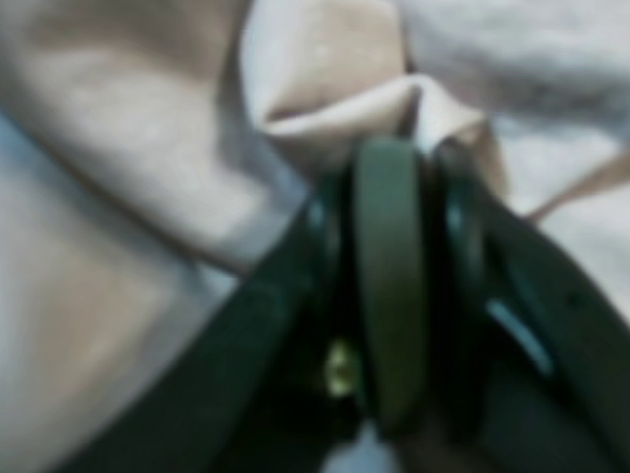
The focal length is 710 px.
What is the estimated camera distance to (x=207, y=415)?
68mm

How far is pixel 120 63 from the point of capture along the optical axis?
13.5 cm

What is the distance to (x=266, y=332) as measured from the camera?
0.259ft

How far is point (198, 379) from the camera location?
2.89 inches

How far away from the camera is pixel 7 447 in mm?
129

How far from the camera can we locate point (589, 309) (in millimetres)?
76

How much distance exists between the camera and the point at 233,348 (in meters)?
0.08

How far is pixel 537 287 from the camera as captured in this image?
0.262 ft

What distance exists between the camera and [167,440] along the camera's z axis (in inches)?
2.59
